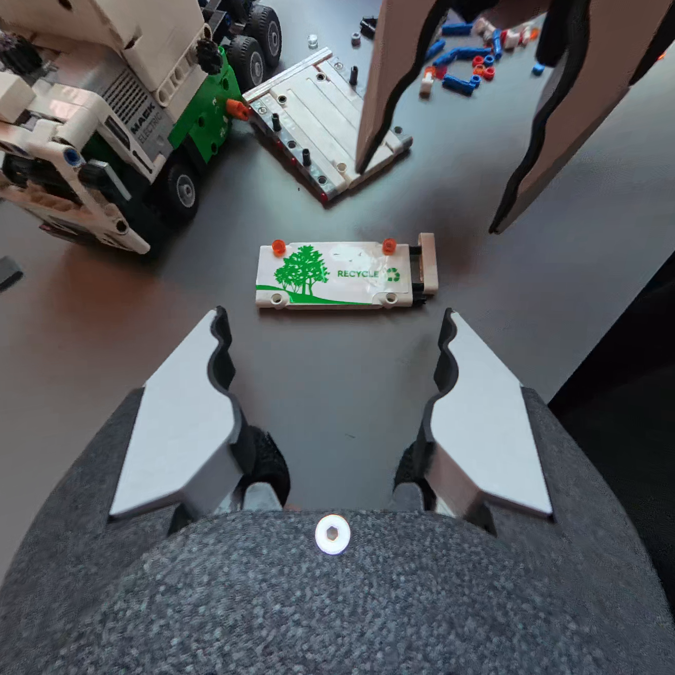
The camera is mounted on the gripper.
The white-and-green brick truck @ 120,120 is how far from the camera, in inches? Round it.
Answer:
The camera is 5in from the white-and-green brick truck @ 120,120.
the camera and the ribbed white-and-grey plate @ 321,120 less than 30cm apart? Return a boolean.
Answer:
true
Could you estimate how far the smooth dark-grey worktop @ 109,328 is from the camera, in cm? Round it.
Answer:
The depth is 16cm.
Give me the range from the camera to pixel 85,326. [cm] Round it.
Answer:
Its depth is about 17cm.
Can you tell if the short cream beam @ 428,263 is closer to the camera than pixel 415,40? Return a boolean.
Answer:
false
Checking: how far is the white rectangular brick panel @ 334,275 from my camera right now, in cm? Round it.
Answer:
Roughly 16cm from the viewpoint.
